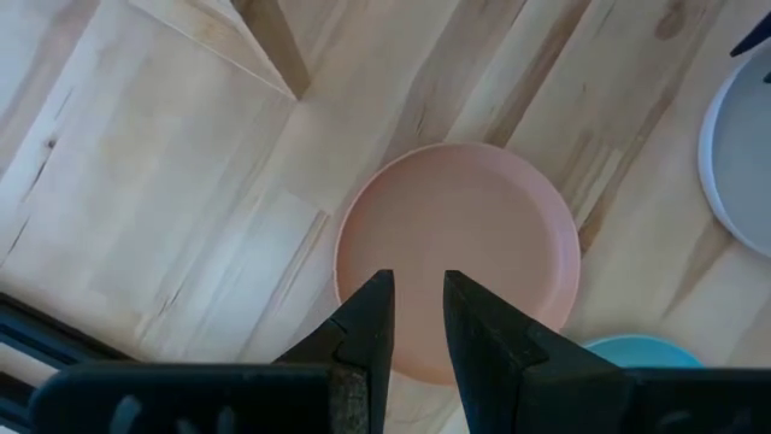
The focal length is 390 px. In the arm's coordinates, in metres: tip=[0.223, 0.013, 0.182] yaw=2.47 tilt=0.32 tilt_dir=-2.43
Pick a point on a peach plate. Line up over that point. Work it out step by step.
Peach plate: pixel (458, 229)
Spot straight below the gripper: (386, 236)
Error right in the image ≈ 0.057 m
Error up in the image ≈ 0.005 m
Image right, in the arm's axes = (cos(yaw), sin(yaw)) = (cos(2.47), sin(2.47)) = (-0.783, 0.622)
Image up, in the arm's axes = (-sin(yaw), cos(yaw)) = (-0.622, -0.783)
Move = error right * image right + error up * image up = 0.057 * (-0.783, 0.622) + 0.005 * (-0.622, -0.783) = (-0.048, 0.032) m
Target = tip + move = (0.223, 0.013) + (-0.048, 0.032) = (0.175, 0.045) m
Length of the move = sqrt((-0.048)^2 + 0.032^2) = 0.058 m
Lined up before the move (within 0.02 m)? 0.058 >= 0.02, so no
